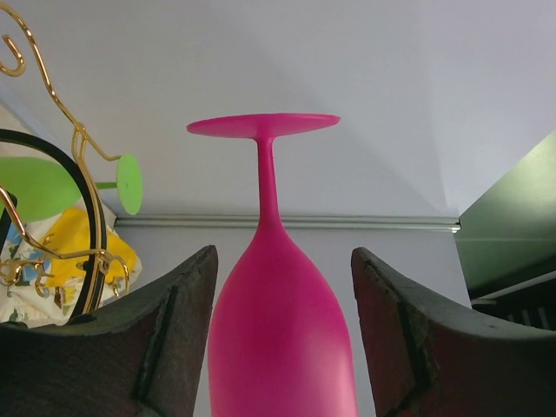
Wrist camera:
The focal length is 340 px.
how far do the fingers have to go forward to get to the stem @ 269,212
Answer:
0.8 cm
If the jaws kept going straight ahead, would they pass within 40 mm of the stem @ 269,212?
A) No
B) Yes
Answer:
B
